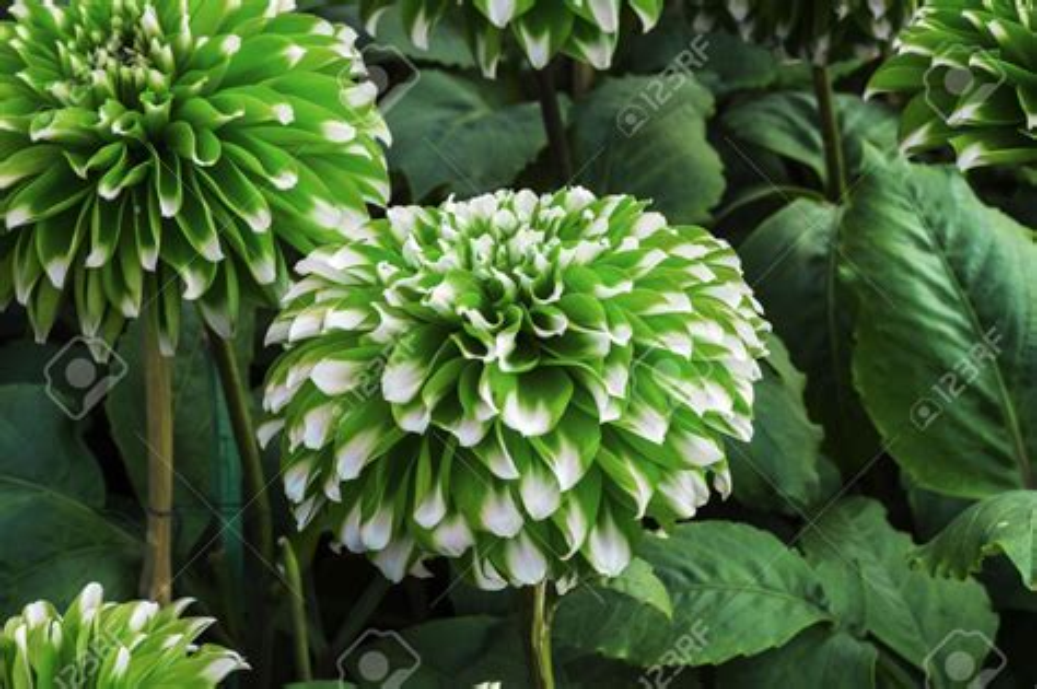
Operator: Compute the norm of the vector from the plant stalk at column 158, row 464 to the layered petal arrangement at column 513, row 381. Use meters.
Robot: 0.146 meters.
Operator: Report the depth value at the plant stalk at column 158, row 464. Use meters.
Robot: 0.790 meters.
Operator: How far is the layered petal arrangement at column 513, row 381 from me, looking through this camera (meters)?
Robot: 0.681 meters.
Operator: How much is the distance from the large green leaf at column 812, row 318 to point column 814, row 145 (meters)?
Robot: 0.088 meters.
